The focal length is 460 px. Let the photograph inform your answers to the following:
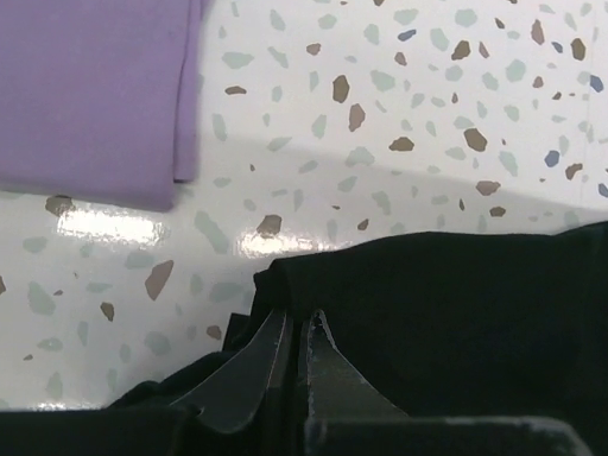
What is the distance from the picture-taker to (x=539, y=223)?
0.360 m

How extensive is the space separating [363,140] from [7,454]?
1.051ft

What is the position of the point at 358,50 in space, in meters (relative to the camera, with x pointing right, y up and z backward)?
(0.040, 0.130, -0.340)

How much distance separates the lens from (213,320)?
307 mm

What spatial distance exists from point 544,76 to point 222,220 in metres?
0.283

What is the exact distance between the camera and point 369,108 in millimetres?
339

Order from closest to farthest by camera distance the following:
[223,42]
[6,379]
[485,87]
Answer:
[6,379]
[223,42]
[485,87]

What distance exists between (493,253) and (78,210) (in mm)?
278

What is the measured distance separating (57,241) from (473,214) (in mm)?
289

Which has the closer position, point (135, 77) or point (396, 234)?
point (135, 77)

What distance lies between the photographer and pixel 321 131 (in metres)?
0.330

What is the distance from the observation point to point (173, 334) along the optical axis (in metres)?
0.301

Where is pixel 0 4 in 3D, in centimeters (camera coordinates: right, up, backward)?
(-17.6, 13.0, -27.8)

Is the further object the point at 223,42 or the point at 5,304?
the point at 223,42

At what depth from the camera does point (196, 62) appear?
0.996 feet

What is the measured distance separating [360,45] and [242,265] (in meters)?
0.181

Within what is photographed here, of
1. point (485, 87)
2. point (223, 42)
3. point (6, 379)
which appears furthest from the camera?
point (485, 87)

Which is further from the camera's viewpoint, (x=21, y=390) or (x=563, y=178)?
(x=563, y=178)

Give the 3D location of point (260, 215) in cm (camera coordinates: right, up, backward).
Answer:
(-2.9, 0.8, -31.8)

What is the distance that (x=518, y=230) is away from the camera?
35.6 cm

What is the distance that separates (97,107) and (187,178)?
65mm

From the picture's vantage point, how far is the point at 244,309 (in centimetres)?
31.1

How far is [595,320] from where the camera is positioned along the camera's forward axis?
1.086 ft
